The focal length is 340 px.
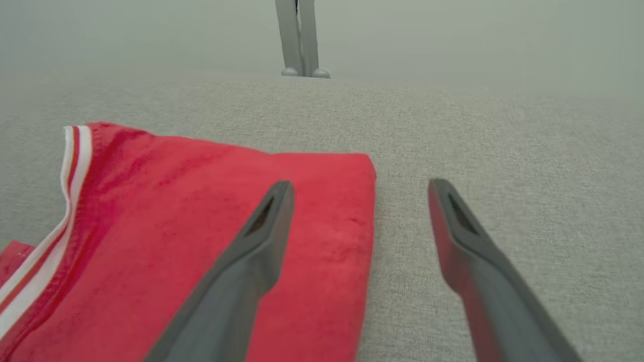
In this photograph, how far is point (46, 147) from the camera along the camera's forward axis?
0.330 metres

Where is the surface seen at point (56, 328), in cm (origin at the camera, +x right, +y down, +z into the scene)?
(-13.4, 7.5, 18.4)

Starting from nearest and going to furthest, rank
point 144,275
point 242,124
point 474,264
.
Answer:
point 474,264, point 144,275, point 242,124

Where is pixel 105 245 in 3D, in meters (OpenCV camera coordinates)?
(-0.127, 0.038, 0.213)

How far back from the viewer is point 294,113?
1.166 ft

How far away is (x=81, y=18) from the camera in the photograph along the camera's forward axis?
0.774 meters

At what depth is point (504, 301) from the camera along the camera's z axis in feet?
0.219

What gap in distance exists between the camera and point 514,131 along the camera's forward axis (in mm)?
319

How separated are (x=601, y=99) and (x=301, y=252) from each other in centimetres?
41.8

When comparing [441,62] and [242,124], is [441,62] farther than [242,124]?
Yes

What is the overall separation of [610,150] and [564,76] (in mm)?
457

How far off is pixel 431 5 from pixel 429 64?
11.5cm

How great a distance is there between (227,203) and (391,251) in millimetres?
108

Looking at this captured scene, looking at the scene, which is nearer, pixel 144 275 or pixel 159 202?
pixel 144 275

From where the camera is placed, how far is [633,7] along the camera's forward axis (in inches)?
21.23

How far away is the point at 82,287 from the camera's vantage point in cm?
19.7

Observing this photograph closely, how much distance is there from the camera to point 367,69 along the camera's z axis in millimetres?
722

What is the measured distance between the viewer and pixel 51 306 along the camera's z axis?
0.194 meters

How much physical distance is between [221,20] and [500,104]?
59.3 cm

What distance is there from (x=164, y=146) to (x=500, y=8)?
62.7 centimetres

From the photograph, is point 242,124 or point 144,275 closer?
point 144,275

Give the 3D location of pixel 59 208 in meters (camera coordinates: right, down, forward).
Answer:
(-0.196, 0.020, 0.269)

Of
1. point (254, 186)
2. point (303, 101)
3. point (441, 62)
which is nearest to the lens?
point (254, 186)
